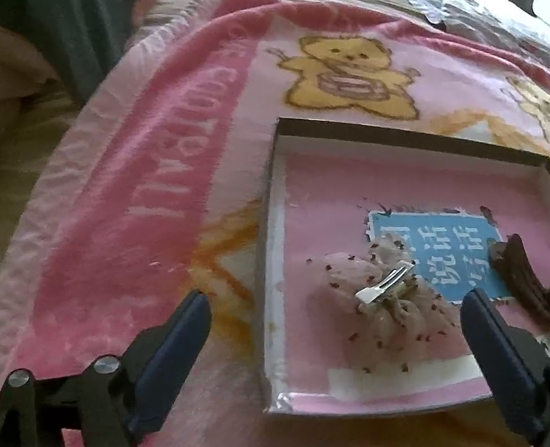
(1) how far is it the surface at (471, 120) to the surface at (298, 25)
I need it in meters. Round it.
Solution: Around 0.30 meters, point to point.
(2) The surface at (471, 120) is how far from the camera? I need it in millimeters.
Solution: Looks like 376 millimeters.
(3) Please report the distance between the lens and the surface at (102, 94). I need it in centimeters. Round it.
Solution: Around 30 centimeters.
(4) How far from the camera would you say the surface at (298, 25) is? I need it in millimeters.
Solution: Estimated at 479 millimeters.
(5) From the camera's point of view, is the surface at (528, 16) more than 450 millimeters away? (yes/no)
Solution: Yes
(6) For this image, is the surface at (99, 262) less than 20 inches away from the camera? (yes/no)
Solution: Yes
